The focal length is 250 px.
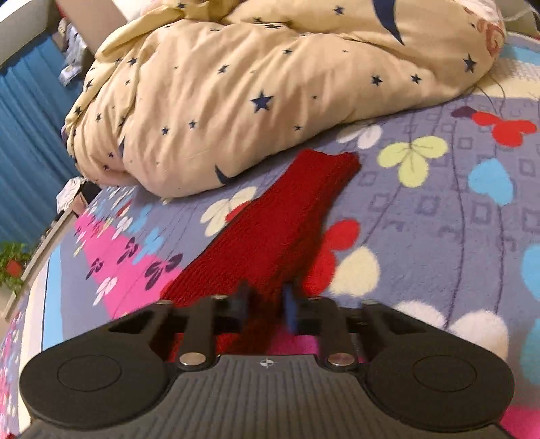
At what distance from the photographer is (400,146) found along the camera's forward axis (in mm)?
205

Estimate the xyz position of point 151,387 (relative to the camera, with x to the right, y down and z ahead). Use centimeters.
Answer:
(-2.6, 3.6, 4.4)

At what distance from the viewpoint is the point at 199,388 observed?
46 mm

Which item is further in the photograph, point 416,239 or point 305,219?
point 305,219

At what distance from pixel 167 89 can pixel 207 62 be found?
0.062 m

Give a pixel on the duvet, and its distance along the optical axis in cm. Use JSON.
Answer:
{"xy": [270, 84], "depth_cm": 23.5}

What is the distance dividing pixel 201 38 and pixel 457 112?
1.012 ft

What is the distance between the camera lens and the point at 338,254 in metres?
0.168

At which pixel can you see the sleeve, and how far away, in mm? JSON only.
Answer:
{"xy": [287, 223], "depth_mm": 178}

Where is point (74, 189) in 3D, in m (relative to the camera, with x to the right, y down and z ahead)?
(-1.356, -0.262, 1.395)

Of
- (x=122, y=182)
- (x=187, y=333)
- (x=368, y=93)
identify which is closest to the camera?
(x=187, y=333)

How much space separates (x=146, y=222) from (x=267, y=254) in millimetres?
346

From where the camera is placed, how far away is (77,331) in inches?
11.28

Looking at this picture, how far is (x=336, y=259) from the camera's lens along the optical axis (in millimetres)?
166

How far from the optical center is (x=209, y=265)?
0.175 metres

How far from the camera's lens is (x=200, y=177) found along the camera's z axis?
1.041ft

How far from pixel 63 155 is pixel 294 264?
243.3 cm

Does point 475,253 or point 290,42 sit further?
point 290,42

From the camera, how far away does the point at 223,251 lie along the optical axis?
0.179 metres
